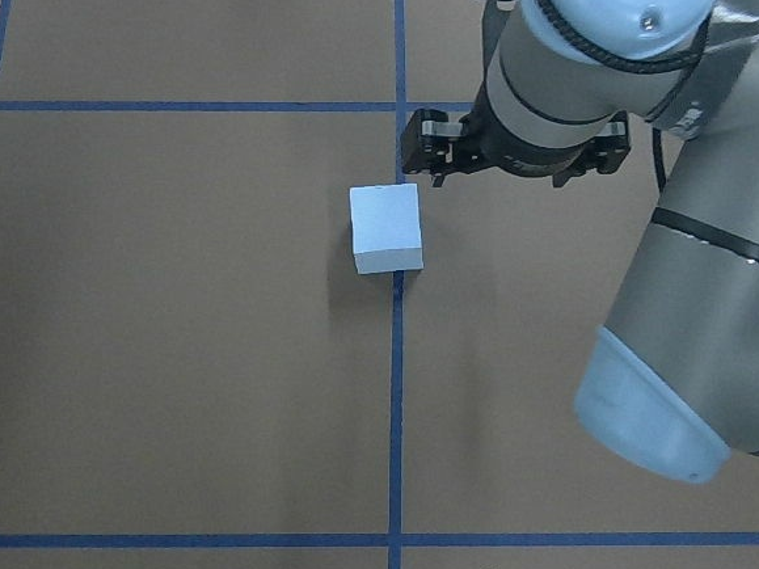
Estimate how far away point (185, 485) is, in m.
0.769
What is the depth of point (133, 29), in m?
0.930
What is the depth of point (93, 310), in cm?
82.2
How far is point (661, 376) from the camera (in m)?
0.405
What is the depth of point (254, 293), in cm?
83.0
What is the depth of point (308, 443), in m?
0.785
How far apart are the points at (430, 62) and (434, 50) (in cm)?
1.5
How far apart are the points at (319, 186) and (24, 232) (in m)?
0.276
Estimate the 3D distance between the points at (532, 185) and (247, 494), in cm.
37.5
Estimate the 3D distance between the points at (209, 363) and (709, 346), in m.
0.517
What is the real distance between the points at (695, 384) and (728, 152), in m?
0.103
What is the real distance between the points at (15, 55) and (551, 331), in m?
0.590
